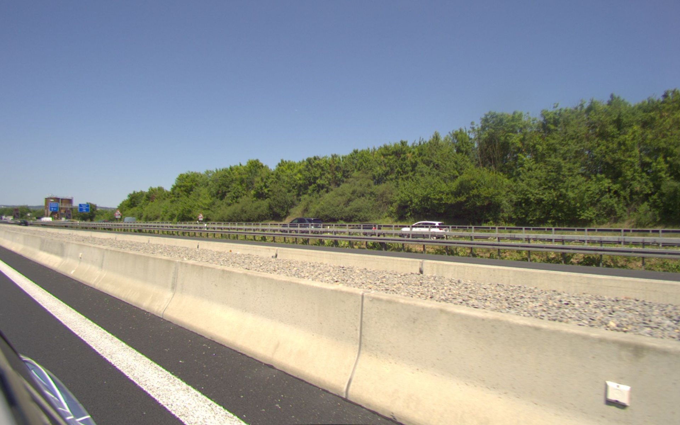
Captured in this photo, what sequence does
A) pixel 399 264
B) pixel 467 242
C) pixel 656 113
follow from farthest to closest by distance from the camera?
pixel 656 113 → pixel 467 242 → pixel 399 264

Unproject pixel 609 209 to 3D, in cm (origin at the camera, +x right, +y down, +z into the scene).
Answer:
(2441, -14, 3139)

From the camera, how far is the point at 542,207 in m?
34.1

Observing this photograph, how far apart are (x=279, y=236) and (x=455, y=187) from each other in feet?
68.8

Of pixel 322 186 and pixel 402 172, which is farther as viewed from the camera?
pixel 322 186

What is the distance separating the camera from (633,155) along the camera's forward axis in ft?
103

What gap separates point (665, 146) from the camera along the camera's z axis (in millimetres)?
30481

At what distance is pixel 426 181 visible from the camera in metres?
42.1

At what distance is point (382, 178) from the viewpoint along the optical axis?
53257 mm

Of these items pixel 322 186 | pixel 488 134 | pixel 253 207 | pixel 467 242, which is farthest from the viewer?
pixel 253 207

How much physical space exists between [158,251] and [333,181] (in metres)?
51.7

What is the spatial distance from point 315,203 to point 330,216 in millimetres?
6578

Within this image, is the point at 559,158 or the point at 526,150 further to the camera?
the point at 526,150

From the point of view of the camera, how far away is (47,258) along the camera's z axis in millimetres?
10864

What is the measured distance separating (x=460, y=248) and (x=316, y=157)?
4507 centimetres

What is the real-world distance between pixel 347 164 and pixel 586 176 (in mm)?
32571

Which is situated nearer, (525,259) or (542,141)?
(525,259)

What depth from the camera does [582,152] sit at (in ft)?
118

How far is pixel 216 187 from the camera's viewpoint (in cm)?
7909

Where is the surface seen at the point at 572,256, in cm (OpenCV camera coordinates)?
(1112, 205, 1653)

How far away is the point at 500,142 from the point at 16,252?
138 ft

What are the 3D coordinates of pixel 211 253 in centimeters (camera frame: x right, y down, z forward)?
(-301, 100, 863)

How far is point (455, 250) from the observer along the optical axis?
18.8m
